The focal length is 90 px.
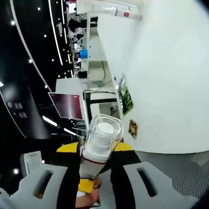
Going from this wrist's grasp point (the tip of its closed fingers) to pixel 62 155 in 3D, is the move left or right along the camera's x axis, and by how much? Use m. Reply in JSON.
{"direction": "left", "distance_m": 0.036}

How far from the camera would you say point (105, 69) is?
3.51 metres

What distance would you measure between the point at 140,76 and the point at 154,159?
251 millimetres

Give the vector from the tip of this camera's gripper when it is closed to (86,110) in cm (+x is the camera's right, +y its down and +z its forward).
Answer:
(-9.5, -1.8, 37.2)

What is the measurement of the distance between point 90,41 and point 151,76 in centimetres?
265.3

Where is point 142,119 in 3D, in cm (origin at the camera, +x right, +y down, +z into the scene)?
(12.1, 4.8, 27.5)

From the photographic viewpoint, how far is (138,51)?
9.51 inches

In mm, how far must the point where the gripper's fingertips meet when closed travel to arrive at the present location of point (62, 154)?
67

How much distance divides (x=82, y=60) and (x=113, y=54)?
119.95 inches

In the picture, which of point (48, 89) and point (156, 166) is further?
point (48, 89)

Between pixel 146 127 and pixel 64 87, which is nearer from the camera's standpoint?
pixel 146 127

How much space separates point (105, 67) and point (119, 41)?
11.117 feet

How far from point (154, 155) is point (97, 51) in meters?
2.94

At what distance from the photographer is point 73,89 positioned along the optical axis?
4394 millimetres

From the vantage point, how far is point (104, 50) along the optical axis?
0.64 metres

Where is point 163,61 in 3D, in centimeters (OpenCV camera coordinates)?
(13.5, -9.4, 15.7)

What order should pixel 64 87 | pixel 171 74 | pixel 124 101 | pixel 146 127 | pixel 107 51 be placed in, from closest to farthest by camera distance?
pixel 171 74 → pixel 146 127 → pixel 124 101 → pixel 107 51 → pixel 64 87

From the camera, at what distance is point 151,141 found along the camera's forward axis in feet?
0.73

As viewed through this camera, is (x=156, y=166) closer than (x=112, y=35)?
Yes

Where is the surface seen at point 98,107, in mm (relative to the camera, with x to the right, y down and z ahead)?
(-123, 59, 1934)

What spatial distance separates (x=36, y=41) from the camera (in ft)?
7.08

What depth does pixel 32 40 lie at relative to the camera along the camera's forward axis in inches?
75.15

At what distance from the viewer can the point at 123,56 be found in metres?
0.35

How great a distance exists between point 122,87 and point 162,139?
288mm

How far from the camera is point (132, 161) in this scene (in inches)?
2.58

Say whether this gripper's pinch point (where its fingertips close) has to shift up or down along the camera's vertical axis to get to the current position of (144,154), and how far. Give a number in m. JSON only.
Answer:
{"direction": "down", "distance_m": 0.110}

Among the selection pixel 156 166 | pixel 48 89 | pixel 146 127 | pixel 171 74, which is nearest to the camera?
pixel 171 74
